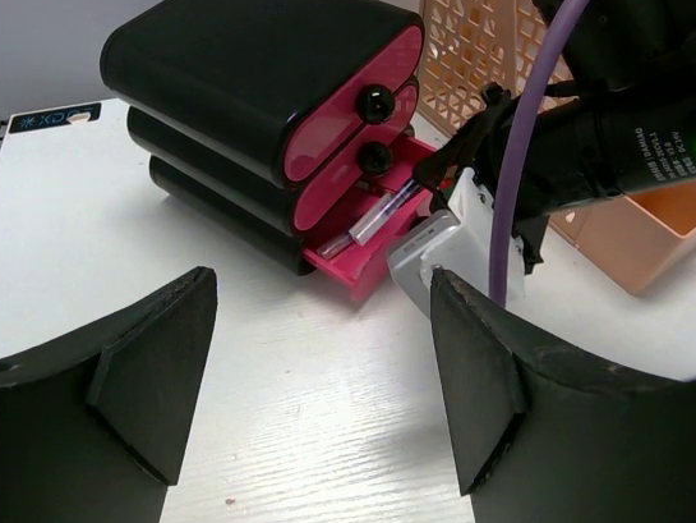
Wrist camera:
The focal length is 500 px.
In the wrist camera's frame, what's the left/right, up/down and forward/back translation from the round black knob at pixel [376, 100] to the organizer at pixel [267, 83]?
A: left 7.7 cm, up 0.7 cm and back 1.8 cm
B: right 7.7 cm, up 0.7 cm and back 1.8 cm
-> A: left 7.7 cm, up 0.7 cm and back 1.8 cm
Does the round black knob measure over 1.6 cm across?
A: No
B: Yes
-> B: Yes
